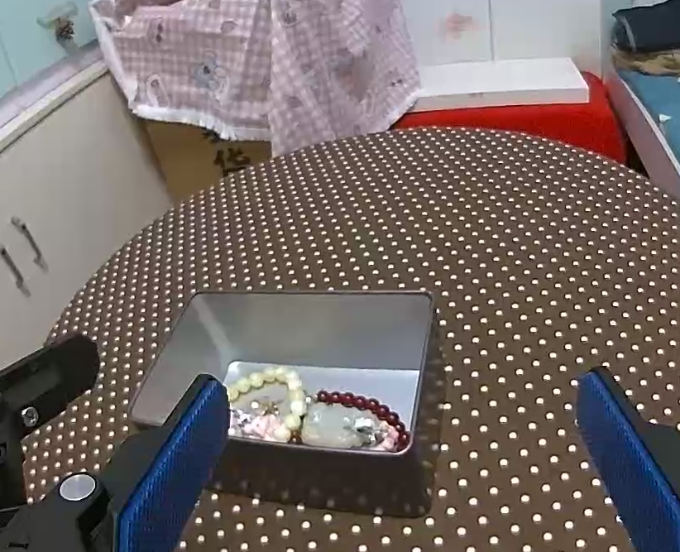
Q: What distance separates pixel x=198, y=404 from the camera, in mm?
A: 105 millimetres.
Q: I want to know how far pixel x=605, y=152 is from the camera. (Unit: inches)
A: 52.8 inches.
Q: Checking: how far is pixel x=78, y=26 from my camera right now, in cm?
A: 103.3 centimetres.
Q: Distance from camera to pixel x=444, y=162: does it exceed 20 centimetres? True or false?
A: True.
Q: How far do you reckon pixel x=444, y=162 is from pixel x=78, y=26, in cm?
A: 105.8 centimetres.
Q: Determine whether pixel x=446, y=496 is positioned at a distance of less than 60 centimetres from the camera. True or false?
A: True.
